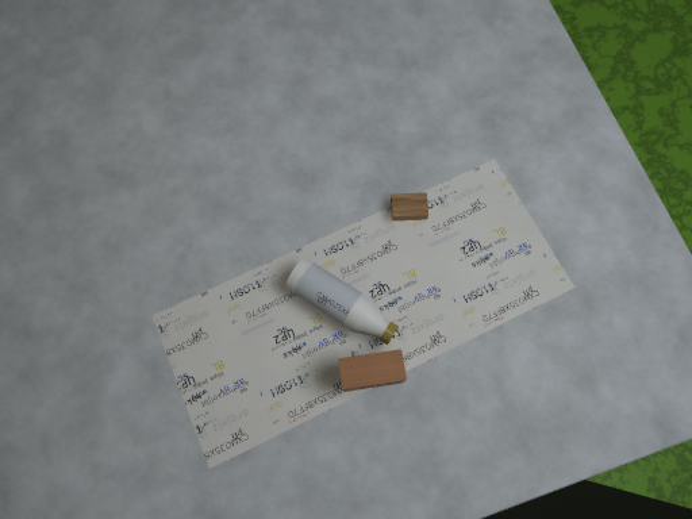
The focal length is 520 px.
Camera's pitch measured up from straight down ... 17°
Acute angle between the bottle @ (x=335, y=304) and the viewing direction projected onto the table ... 53°
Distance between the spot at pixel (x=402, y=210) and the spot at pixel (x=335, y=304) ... 17.8 centimeters
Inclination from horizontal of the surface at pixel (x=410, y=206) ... 0°
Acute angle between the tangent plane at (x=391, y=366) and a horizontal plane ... 0°
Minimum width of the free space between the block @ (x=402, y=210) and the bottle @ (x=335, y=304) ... 12.3 centimeters
